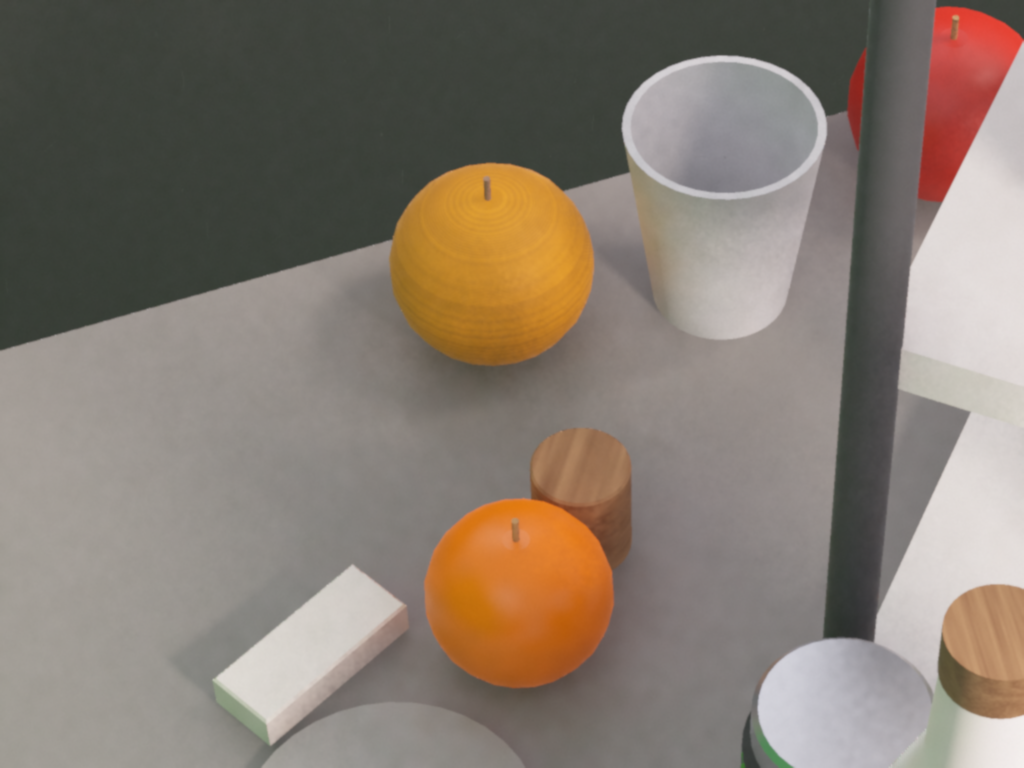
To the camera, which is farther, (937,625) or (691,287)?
(691,287)

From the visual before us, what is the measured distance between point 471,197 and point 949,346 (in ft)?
0.867

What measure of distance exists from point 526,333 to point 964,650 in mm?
363

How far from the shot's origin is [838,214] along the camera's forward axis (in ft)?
3.844

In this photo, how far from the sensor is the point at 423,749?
101.1 cm

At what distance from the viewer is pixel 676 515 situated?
1077 mm

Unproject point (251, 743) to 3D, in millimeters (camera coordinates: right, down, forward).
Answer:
(-88, 122, 1020)

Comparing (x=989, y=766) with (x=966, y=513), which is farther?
(x=966, y=513)

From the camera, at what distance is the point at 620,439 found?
1101 millimetres

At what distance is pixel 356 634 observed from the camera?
1030mm

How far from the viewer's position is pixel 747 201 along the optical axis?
106.0 centimetres

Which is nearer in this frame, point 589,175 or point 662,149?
point 662,149

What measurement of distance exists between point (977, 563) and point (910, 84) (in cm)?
29.3

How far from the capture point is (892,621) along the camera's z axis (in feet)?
3.353

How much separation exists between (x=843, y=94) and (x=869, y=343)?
2.479ft

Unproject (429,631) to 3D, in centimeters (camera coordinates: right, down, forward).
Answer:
(-2.9, 8.6, 104.8)

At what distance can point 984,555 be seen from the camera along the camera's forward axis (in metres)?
1.039
